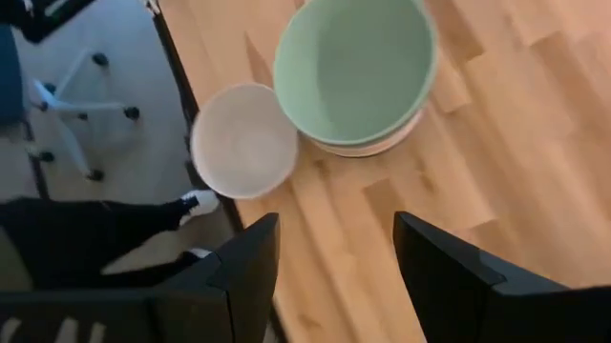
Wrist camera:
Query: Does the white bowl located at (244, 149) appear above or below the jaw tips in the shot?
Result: Above
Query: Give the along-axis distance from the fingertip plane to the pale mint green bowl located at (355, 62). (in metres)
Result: 0.259 m
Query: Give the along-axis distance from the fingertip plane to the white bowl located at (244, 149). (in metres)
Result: 0.361 m
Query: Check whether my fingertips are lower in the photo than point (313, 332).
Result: No
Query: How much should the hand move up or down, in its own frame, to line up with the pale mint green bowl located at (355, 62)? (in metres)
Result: 0.051 m up
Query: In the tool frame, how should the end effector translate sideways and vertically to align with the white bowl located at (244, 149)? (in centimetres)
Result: 11.2 cm to the left / 7.6 cm down
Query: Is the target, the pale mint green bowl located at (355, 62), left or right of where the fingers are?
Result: Right
